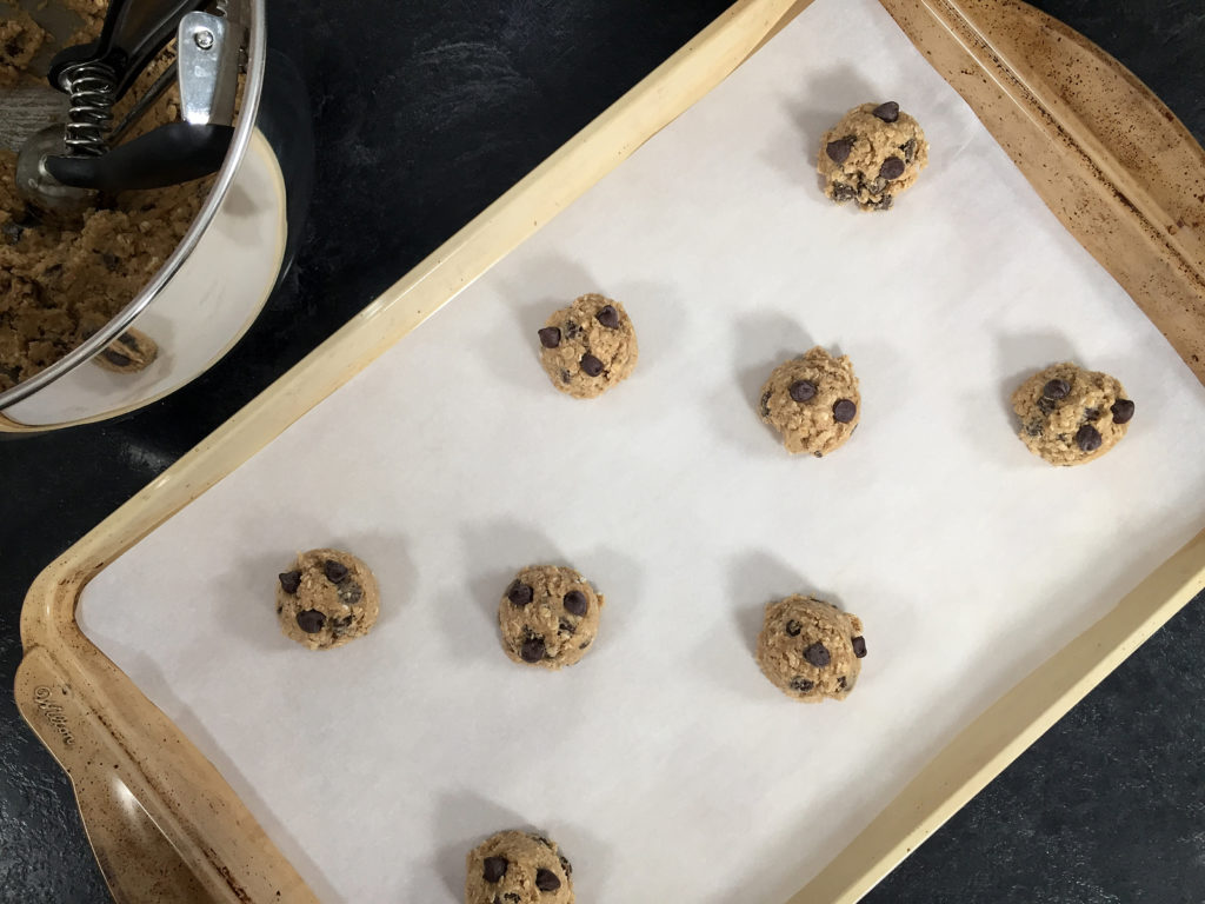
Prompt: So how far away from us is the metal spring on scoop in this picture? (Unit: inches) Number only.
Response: 15.7

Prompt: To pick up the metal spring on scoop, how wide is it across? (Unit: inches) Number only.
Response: 0.6

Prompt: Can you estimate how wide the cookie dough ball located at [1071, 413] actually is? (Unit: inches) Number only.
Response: 1.8

